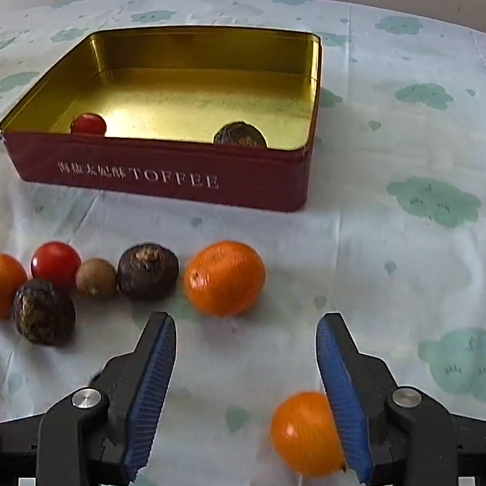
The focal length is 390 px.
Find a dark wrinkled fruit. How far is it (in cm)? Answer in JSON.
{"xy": [149, 269], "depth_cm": 21.0}
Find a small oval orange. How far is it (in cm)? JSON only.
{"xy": [223, 280], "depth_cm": 19.0}
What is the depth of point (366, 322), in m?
0.205
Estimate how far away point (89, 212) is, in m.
0.262
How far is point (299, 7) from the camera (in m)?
0.488
